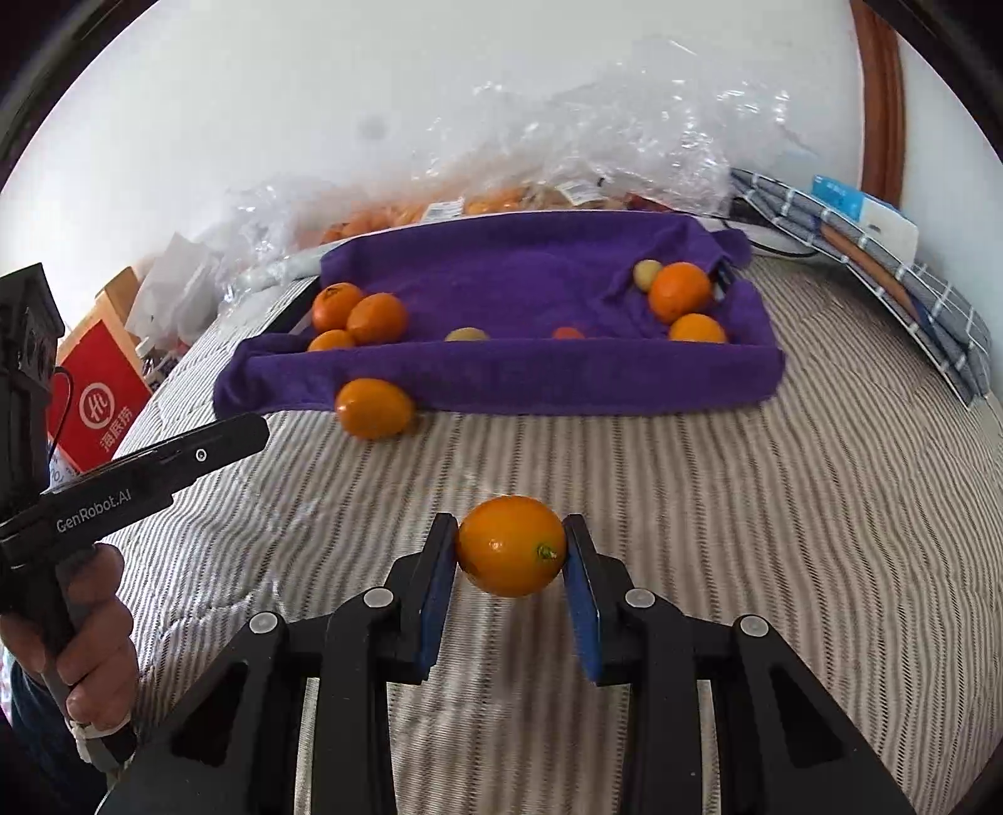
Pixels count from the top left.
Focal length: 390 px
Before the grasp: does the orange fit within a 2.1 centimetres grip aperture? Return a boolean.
false
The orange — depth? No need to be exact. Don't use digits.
ten centimetres
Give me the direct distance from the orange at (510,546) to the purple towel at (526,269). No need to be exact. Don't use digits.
twenty-five centimetres
